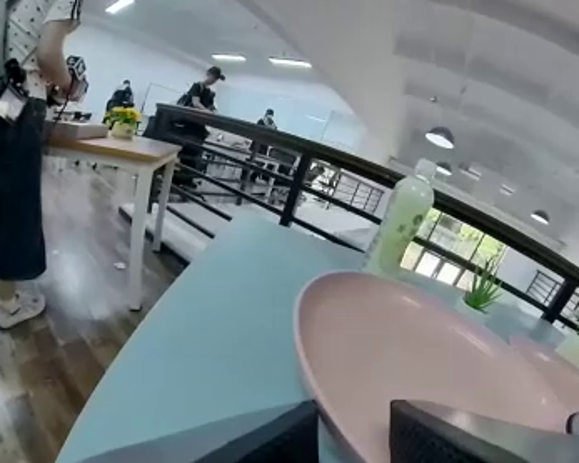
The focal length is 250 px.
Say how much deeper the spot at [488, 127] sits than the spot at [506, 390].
399.3 centimetres
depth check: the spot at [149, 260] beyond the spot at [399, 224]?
Yes
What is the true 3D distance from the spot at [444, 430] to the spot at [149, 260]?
212.2 centimetres
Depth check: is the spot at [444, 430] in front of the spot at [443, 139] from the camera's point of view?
Yes
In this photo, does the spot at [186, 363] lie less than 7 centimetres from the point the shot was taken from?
No
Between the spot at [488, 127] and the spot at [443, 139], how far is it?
165.0 centimetres
